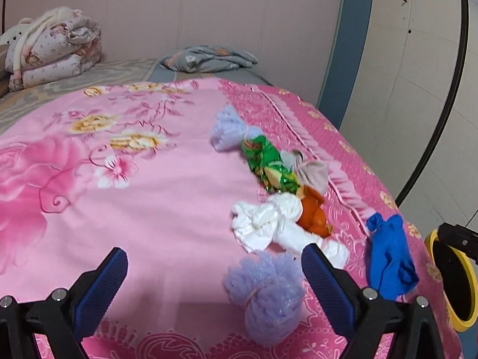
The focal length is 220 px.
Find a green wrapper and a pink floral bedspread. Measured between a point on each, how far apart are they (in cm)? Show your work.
Green wrapper: pixel (262, 156), depth ≈ 27.4 cm
Pink floral bedspread: pixel (102, 169), depth ≈ 28.4 cm
Offset across the image ≈ 22.2 cm
Depth offset = 28.4 − 27.4 = 1.0 cm
Distance = √(offset across the image² + depth offset²) = √(22.2² + 1.0²) = 22.2 cm
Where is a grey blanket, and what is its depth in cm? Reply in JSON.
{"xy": [203, 58], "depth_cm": 96.8}
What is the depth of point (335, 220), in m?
0.249
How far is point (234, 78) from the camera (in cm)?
96.1
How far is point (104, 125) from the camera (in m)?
0.382
